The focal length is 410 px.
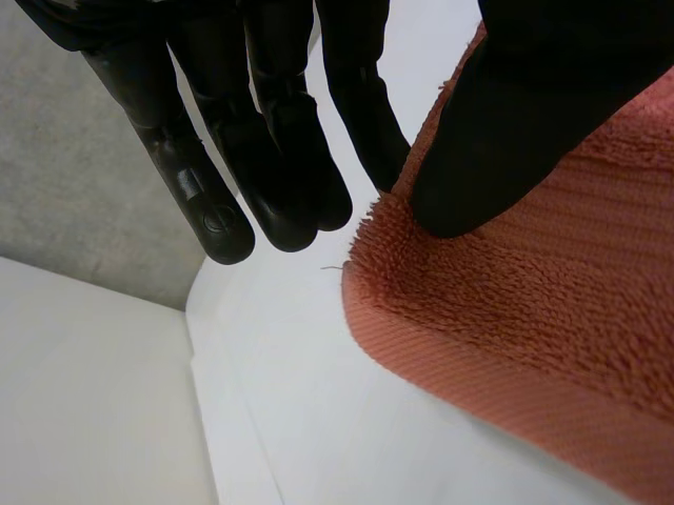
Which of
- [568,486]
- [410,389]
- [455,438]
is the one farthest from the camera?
[410,389]

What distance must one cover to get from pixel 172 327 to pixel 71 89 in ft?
1.105

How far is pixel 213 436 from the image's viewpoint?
390 mm

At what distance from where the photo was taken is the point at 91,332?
48.5 cm

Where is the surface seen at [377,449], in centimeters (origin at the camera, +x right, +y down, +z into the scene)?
(2.1, 10.5, 22.3)

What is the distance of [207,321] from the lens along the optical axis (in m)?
0.538

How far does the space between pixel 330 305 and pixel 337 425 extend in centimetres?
8.9

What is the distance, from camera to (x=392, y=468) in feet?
0.693

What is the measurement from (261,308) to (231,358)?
0.065m

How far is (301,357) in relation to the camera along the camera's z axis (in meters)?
0.317

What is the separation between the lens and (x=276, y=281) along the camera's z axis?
1.338 ft

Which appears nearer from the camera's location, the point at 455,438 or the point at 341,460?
the point at 455,438

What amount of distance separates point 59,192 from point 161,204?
5.05 inches

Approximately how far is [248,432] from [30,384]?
20.6 cm

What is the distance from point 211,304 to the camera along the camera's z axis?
1.813ft

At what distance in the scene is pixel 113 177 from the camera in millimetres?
570

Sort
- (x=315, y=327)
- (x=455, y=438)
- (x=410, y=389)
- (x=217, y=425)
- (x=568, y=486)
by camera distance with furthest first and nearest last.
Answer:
(x=217, y=425)
(x=315, y=327)
(x=410, y=389)
(x=455, y=438)
(x=568, y=486)

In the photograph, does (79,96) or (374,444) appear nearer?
(374,444)

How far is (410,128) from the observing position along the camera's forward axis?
1.040 feet

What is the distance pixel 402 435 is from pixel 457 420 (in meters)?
0.034

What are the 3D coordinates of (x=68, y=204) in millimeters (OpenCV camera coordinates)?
(-368, -71, 560)

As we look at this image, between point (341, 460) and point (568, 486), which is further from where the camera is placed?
point (341, 460)

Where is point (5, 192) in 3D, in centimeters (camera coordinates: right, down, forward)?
(-42.7, -8.3, 52.7)
